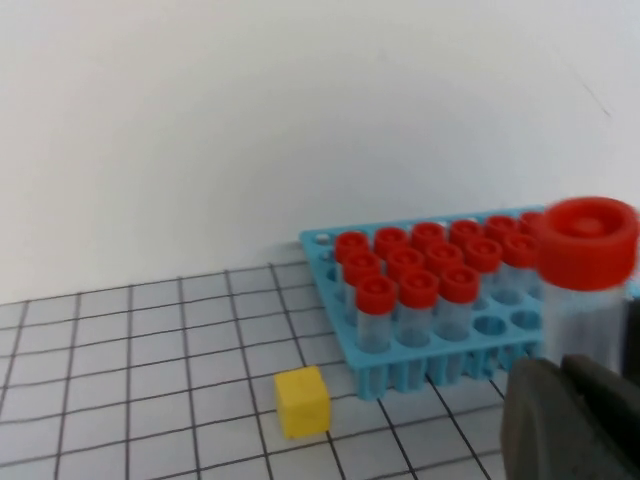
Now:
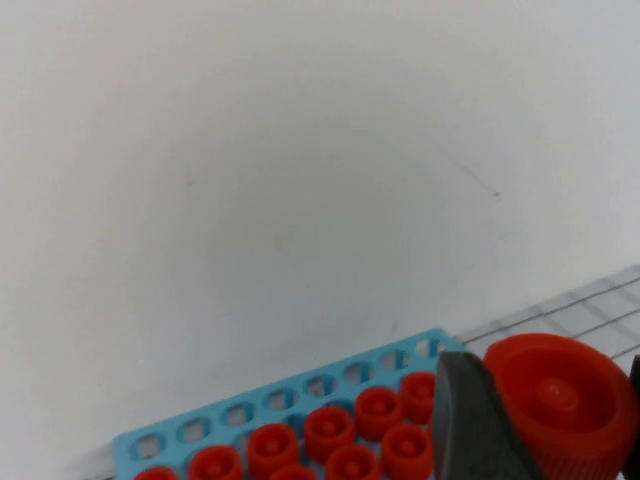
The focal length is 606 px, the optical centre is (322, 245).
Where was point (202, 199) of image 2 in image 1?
[387, 68]
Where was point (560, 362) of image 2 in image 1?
moved
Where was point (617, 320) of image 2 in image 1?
out of view
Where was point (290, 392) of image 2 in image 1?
hidden
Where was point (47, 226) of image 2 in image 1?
[282, 71]
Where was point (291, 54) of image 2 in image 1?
out of view
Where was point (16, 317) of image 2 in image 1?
[248, 135]
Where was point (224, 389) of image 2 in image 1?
[370, 221]
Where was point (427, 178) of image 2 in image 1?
[558, 80]
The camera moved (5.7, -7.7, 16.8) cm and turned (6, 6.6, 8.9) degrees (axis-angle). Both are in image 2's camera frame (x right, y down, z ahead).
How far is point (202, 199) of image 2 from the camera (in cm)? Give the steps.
Same point in image 1: (387, 68)
Lens distortion: small
Without the rotation = (387, 68) rotated by (-6, -6.6, -8.9) degrees = (294, 133)
Disparity in x = 294 − 202 = 92 px
Pixels from centre = 294 − 322 = -28 px
Depth = (focal length × move right − pixels from centre × move ahead) ÷ disparity = (606 × 5.7 − (-28) × 16.8) ÷ 92 = (3454.2 − (-470.4)) ÷ 92 = 3924.6 ÷ 92 = 42.7 cm
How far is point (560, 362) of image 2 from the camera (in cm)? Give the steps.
Same point in image 1: it moved, so can't triangulate
Estimated depth ≈ 12.1 cm
